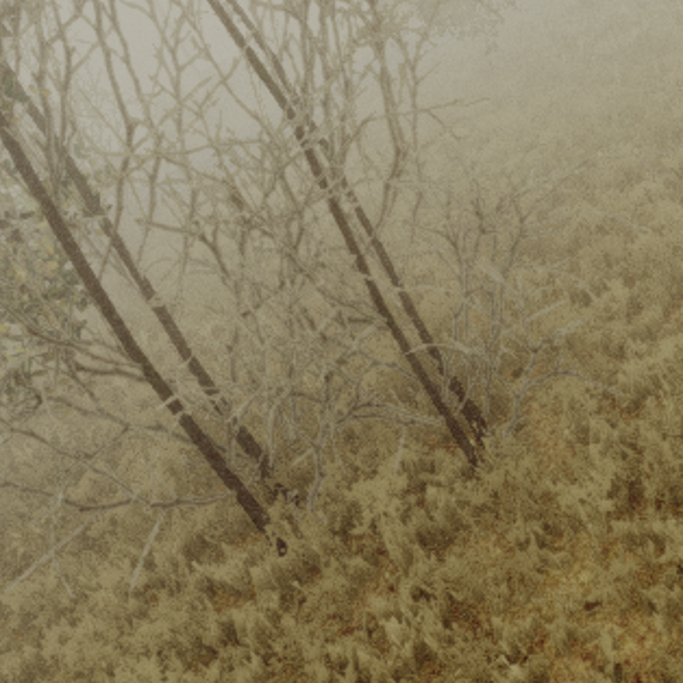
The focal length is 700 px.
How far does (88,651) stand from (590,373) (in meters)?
4.71

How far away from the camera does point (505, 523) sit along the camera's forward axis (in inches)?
217

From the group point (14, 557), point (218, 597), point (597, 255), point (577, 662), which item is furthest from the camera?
point (14, 557)

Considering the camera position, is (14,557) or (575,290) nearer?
(575,290)

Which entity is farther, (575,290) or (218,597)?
(575,290)

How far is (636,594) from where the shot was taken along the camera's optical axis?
478 centimetres

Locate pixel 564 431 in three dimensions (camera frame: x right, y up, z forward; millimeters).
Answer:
(1828, -678, 6006)

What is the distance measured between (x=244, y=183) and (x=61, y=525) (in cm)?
573

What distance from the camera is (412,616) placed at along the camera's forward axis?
16.8 ft

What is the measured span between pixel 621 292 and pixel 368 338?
115 inches

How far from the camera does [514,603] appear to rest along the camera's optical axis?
529cm

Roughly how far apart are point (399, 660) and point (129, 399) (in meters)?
6.47

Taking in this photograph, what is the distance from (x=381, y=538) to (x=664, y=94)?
8.53m

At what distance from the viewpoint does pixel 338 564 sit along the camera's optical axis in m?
5.86

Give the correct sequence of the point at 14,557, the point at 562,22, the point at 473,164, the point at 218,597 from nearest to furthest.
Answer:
the point at 473,164 → the point at 218,597 → the point at 14,557 → the point at 562,22

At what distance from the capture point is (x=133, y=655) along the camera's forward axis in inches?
235

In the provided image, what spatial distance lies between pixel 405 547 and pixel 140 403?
5.82m

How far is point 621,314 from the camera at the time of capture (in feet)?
23.0

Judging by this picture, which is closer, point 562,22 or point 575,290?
point 575,290

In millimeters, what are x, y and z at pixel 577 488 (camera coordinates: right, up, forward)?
(1752, -1028, 5522)

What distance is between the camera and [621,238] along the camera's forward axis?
7.52 m

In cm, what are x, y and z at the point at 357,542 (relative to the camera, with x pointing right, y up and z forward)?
(13, -168, 653)

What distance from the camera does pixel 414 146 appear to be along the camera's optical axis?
6237 millimetres
